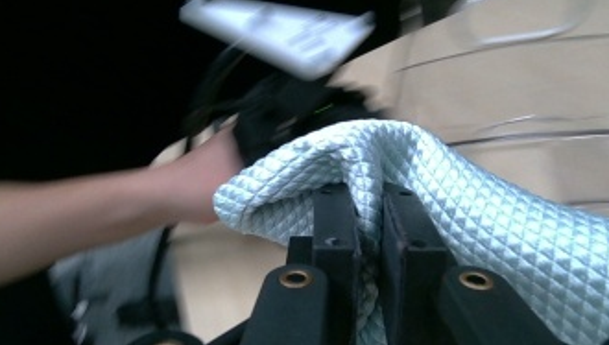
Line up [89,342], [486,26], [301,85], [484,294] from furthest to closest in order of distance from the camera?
[89,342] → [486,26] → [301,85] → [484,294]

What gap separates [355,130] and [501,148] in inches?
11.44

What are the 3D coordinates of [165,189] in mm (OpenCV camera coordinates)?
(-96, 12, 282)

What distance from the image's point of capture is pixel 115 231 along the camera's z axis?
0.986 feet

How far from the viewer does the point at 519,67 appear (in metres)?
0.42

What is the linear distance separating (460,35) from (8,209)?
0.51m

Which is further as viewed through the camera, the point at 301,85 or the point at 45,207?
the point at 45,207

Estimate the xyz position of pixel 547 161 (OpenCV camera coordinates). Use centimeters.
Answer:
(19.7, -0.9, 31.6)

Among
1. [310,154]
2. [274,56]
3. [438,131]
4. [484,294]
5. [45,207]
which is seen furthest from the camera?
[438,131]

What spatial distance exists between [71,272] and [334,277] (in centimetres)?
156.9

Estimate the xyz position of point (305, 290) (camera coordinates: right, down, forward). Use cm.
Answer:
(0.0, 1.9, 6.5)

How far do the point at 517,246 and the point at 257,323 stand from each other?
0.07 metres

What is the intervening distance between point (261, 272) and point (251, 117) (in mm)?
140

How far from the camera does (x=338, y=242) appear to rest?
0.247 ft

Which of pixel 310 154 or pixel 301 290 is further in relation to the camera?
pixel 310 154

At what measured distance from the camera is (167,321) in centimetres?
105.5

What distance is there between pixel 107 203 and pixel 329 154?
0.810 feet

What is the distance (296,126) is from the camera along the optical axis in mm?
233

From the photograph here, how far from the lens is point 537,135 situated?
1.113 ft

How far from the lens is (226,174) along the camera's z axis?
0.855 ft

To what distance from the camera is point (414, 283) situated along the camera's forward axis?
7.1 cm

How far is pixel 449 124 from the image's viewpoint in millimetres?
385
